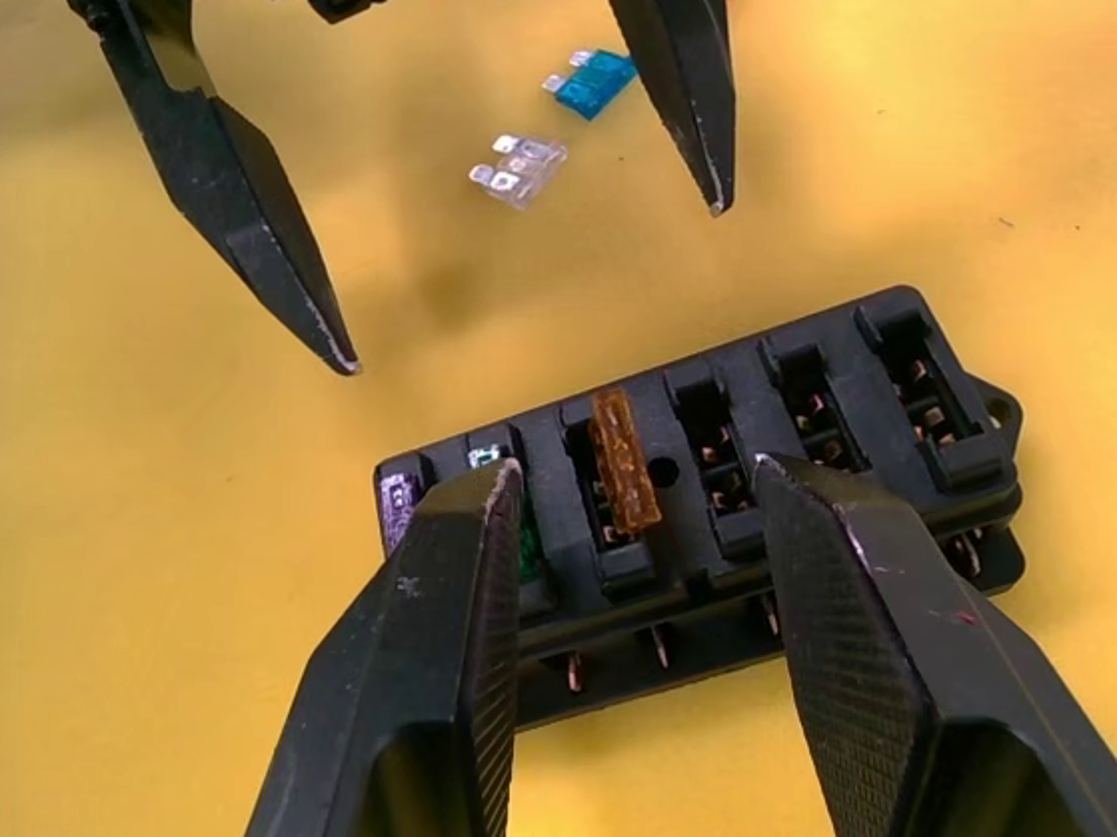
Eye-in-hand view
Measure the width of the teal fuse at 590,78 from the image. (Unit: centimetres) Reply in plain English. I'd estimate 2 cm.
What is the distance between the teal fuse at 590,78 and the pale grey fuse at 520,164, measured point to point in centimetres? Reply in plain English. I get 3 cm.
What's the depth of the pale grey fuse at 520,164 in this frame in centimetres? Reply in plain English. 19 cm, roughly.
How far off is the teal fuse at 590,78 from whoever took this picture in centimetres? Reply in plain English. It's about 19 cm away.
